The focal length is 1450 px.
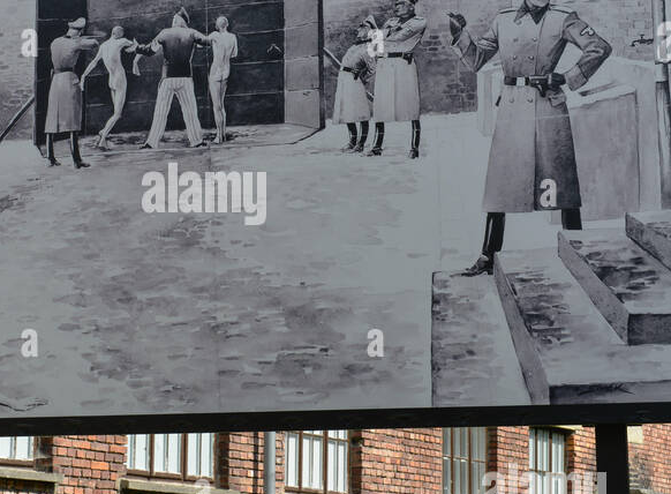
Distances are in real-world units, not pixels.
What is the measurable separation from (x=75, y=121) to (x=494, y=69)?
194 cm

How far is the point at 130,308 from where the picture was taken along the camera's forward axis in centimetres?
647

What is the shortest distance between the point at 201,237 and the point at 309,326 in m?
0.64

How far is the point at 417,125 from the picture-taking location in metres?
6.31

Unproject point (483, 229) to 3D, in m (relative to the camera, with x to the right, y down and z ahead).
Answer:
(0.62, -0.08, 6.19)

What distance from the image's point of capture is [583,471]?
23.3 m

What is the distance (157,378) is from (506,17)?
217 centimetres

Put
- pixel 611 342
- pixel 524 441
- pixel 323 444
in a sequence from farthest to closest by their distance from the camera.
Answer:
pixel 524 441
pixel 323 444
pixel 611 342

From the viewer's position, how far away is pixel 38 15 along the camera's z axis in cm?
680

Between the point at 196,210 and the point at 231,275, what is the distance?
342 millimetres

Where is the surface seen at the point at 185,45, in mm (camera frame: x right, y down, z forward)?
(-690, -923, 6621)

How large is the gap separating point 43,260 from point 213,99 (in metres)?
1.08

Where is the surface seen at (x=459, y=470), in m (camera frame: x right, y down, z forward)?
(1.67, 3.02, 19.89)

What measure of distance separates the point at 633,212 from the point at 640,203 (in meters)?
0.05

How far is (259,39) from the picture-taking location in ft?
21.5

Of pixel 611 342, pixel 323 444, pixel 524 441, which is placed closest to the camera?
pixel 611 342

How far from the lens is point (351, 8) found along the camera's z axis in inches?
254

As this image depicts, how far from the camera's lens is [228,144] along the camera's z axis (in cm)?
650

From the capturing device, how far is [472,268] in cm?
617

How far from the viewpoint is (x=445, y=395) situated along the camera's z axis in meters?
6.12

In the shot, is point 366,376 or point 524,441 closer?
point 366,376

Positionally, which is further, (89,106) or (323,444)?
(323,444)
